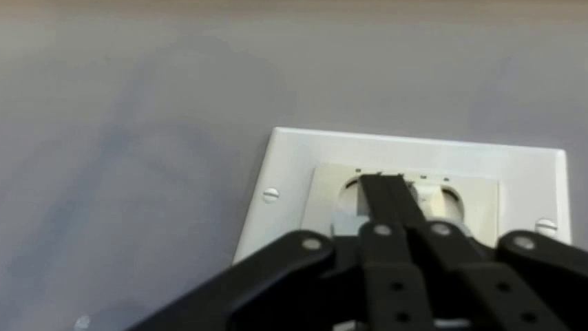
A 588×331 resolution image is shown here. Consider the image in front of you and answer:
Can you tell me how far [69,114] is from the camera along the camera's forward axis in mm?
234

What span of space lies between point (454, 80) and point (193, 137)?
0.368 ft

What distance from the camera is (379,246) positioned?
120mm

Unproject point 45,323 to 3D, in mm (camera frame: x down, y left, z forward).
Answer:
(56, 89, 181)

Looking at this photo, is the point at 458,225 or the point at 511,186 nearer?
the point at 458,225

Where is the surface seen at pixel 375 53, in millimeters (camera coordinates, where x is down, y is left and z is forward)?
(-50, -36, 224)

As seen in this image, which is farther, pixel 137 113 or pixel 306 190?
pixel 137 113

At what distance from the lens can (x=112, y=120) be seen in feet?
0.747

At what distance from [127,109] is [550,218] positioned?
0.178m

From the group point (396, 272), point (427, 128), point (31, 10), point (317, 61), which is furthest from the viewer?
point (31, 10)

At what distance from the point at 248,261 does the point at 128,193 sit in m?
0.109

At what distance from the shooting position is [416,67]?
216mm

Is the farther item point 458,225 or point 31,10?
point 31,10

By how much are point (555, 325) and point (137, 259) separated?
5.71 inches

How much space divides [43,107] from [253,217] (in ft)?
0.415

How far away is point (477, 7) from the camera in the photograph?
22.8 centimetres

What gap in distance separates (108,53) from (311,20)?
4.06 inches

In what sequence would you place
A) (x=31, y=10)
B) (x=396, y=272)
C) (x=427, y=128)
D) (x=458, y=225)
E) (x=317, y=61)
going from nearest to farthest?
(x=396, y=272), (x=458, y=225), (x=427, y=128), (x=317, y=61), (x=31, y=10)

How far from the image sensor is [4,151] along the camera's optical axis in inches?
9.00

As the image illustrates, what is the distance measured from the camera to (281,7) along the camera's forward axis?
24.9 cm

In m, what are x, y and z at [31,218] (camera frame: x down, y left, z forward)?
(0.022, 0.107, 0.206)

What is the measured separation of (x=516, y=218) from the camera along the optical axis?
0.568 ft

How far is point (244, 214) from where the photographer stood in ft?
0.628
